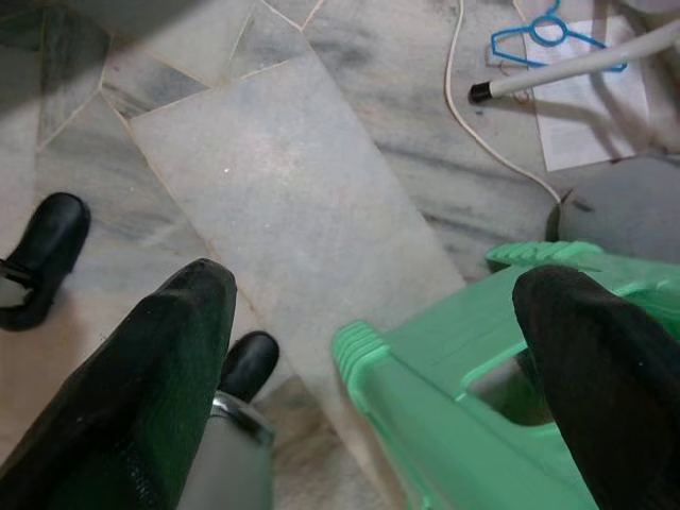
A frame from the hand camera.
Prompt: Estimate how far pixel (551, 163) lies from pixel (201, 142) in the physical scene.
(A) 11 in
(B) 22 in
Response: (B) 22 in

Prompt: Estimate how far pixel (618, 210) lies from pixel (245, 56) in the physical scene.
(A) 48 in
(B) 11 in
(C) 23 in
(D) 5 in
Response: (C) 23 in

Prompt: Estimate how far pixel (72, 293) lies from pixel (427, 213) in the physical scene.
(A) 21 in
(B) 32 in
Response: (A) 21 in

